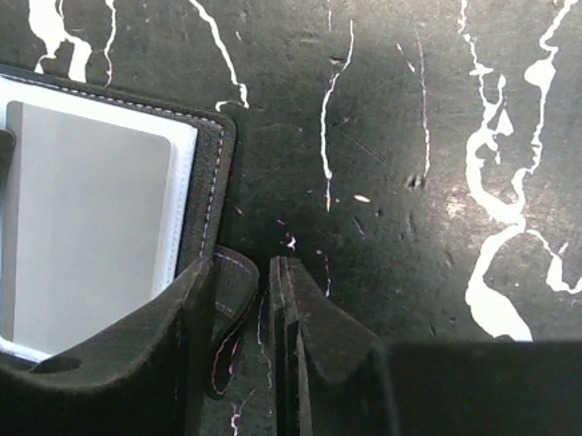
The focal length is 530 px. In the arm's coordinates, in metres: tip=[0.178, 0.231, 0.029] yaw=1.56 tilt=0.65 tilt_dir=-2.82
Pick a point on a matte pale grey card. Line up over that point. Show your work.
Matte pale grey card: pixel (88, 230)
Spot straight below the gripper: (255, 247)
Offset right in the image ≈ -0.051 m
Offset up in the image ≈ 0.004 m
Image right, in the arm's axes = (cos(yaw), sin(yaw)) = (cos(1.56), sin(1.56)) = (0.011, 1.000)
Image up, in the arm's axes = (-sin(yaw), cos(yaw)) = (-1.000, 0.011)
Move = offset right × image right + offset up × image up = -0.051 × (0.011, 1.000) + 0.004 × (-1.000, 0.011) = (-0.005, -0.051) m
New position = tip + move = (0.178, 0.231) + (-0.005, -0.051) = (0.173, 0.180) m
Distance to move = √((-0.005)² + (-0.051)²) = 0.051 m
Lined up before moving (within 0.02 m)? 0.051 ≥ 0.02, so no
